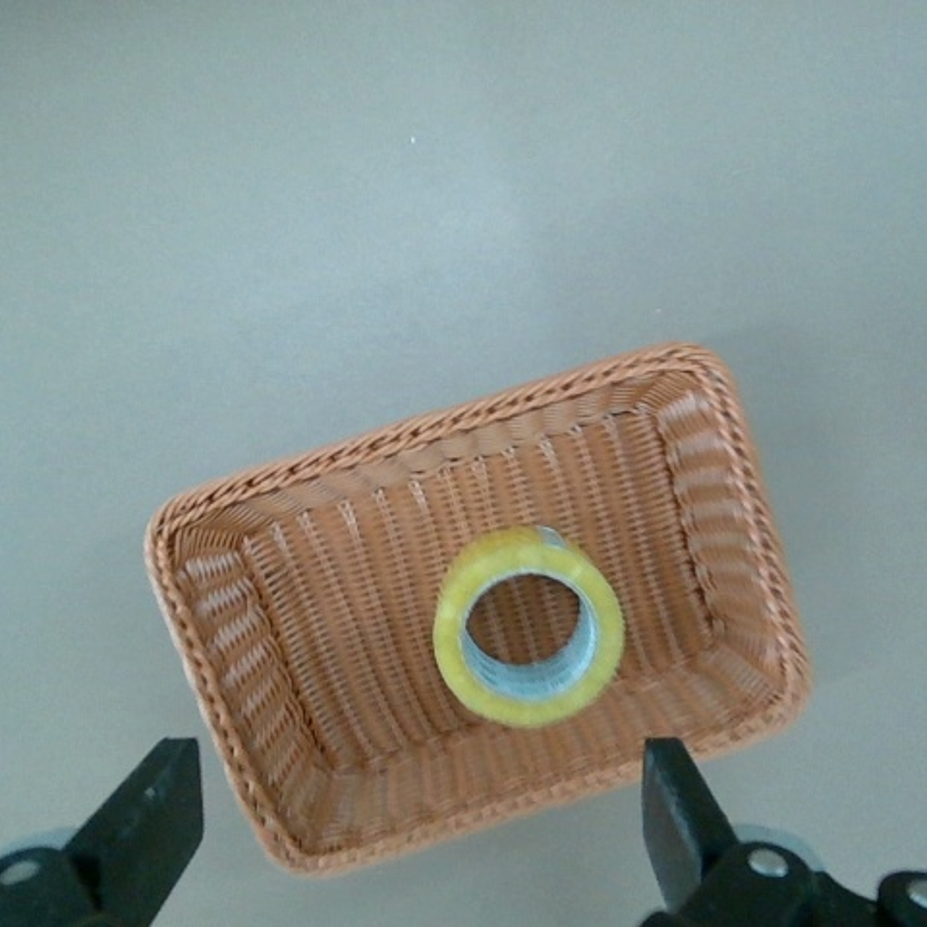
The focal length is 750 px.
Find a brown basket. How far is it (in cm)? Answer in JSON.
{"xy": [296, 568], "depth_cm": 47.4}
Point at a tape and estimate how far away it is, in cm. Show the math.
Position in the image: (539, 694)
Edges: (457, 696), (591, 562)
Size in the image = √((591 - 457)² + (696 - 562)²) = 190 px
Actual size ≈ 10.9 cm
Distance = focal length × actual size / size in the image = 750 × 10.9 / 190 = 43.0 cm
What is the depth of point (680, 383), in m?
0.430
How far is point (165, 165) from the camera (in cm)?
44.3
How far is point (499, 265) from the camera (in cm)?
45.9
